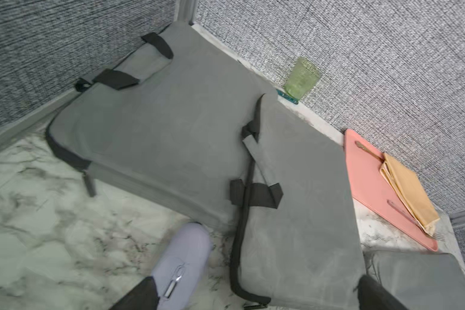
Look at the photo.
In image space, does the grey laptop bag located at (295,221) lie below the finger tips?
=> no
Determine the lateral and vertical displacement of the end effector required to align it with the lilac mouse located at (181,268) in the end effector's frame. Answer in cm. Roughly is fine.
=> 8cm to the left; 12cm down
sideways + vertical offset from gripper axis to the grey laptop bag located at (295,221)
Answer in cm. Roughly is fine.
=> 7cm to the right; 14cm down
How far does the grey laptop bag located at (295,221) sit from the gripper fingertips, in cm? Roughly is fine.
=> 26cm
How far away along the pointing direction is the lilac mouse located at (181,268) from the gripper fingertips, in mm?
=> 104mm
